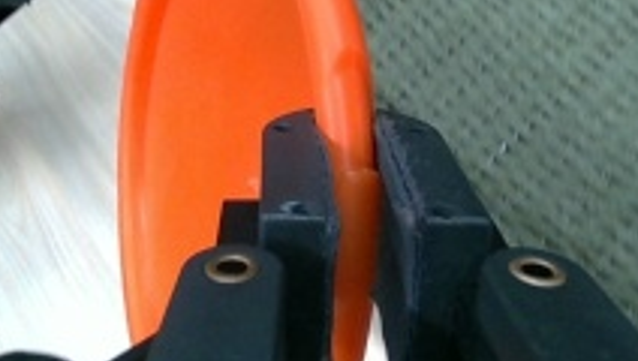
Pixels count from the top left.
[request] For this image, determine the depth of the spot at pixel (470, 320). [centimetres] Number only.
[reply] 8
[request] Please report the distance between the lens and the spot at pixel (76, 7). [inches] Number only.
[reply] 22
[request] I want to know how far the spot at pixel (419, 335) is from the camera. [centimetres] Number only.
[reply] 8
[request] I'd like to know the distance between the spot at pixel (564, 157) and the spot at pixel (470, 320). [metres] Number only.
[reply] 0.31
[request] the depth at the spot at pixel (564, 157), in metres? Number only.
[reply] 0.36
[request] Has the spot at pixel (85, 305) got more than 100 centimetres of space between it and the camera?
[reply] no
